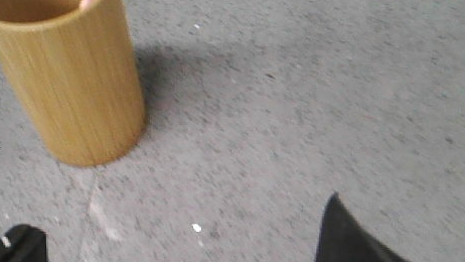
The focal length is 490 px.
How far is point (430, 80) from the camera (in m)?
0.363
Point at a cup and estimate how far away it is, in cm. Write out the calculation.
Pixel: (65, 55)
Endpoints: (8, 79), (124, 15)
Apparent size = sqrt((124 - 8)^2 + (79 - 15)^2) = 132 px
Real size ≈ 7.6 cm
Depth = focal length * real size / apparent size = 490 * 7.6 / 132 = 28.2 cm
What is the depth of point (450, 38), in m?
0.385
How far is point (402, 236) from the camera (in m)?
0.297
